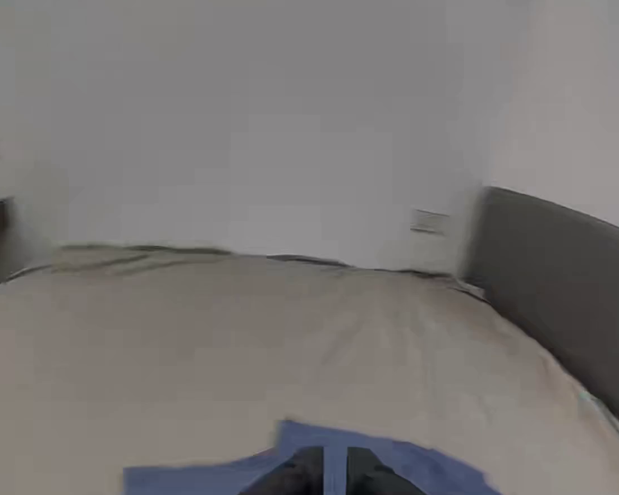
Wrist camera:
How far does the camera sit from pixel x=106, y=194? Use centimetres. Round it. Say it as you would aloud.
one hundred nineteen centimetres
quick q: pixel x=450, y=315 farther from cam than pixel x=496, y=471?
yes
farther from camera: pixel x=266, y=487 than pixel x=424, y=355?
no
